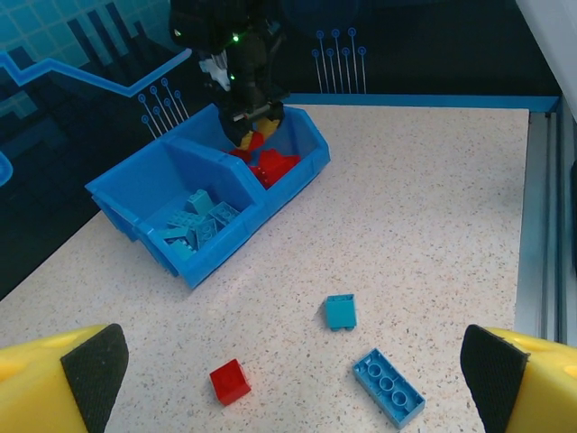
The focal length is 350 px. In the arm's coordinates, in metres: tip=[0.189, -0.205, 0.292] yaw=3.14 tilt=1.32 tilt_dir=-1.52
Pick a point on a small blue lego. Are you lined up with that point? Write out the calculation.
Small blue lego: pixel (393, 394)
Spot straight below the gripper: below the picture
Gap right in the picture ≈ 0.035 m
Gap up in the picture ≈ 0.083 m
Picture right, in the arm's axes = (cos(yaw), sin(yaw)) = (cos(3.14), sin(3.14)) = (-1.000, 0.002)
Picture up, in the arm's axes = (-sin(yaw), cos(yaw)) = (-0.002, -1.000)
Move = gap right · picture right + gap up · picture up = 0.035 · (-1.000, 0.002) + 0.083 · (-0.002, -1.000) = (-0.035, -0.083) m
Target = tip + move = (0.189, -0.205) + (-0.035, -0.083) = (0.154, -0.288) m
Distance to move = √((-0.035)² + (-0.083)²) = 0.090 m
Lined up (within 0.02 m)? 0.090 ≥ 0.02, so no
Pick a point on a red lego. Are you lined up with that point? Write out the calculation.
Red lego: pixel (231, 385)
Spot straight below the gripper: below the picture
Gap right in the picture ≈ -0.122 m
Gap up in the picture ≈ 0.103 m
Picture right, in the arm's axes = (cos(yaw), sin(yaw)) = (cos(3.14), sin(3.14)) = (-1.000, 0.002)
Picture up, in the arm's axes = (-sin(yaw), cos(yaw)) = (-0.002, -1.000)
Move = gap right · picture right + gap up · picture up = -0.122 · (-1.000, 0.002) + 0.103 · (-0.002, -1.000) = (0.122, -0.103) m
Target = tip + move = (0.189, -0.205) + (0.122, -0.103) = (0.311, -0.308) m
Distance to move = √(0.122² + (-0.103)²) = 0.160 m
Lined up (within 0.02 m)? 0.160 ≥ 0.02, so no
